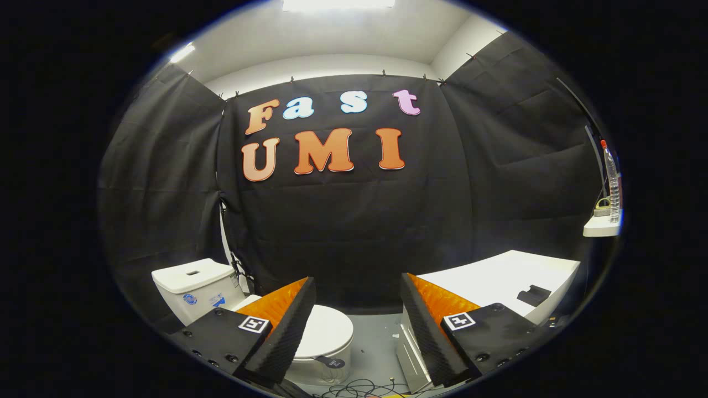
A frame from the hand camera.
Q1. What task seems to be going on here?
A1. The gripper seems to be working at a toilet, perhaps about to handle its lid.

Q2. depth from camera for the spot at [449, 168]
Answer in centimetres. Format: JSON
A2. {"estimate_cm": 108.7}

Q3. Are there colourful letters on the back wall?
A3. Yes, there are.

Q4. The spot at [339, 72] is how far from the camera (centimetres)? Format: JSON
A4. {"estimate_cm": 118.0}

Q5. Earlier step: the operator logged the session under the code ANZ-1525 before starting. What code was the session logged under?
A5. The session was logged under the code ANZ-1525.

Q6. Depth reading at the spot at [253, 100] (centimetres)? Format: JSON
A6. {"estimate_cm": 119.2}

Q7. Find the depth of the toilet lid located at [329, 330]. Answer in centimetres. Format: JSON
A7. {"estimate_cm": 46.4}

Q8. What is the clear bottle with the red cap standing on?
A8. A small white shelf.

